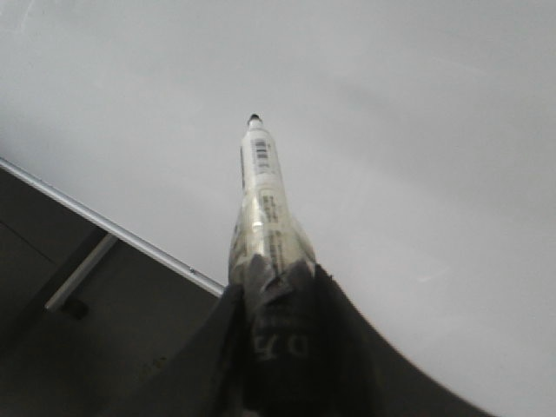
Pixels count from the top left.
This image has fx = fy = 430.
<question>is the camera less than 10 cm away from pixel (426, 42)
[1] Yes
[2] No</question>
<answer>[2] No</answer>
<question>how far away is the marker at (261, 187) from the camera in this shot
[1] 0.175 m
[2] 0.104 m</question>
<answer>[1] 0.175 m</answer>
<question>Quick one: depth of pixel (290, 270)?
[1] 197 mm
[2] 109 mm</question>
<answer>[2] 109 mm</answer>
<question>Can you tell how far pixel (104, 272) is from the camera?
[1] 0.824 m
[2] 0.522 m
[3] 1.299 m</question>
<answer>[3] 1.299 m</answer>
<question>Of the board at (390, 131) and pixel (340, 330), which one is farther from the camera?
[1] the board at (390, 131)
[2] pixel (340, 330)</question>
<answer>[1] the board at (390, 131)</answer>
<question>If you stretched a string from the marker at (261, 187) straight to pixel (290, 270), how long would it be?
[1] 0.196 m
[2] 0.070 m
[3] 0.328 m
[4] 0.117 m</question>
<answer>[2] 0.070 m</answer>
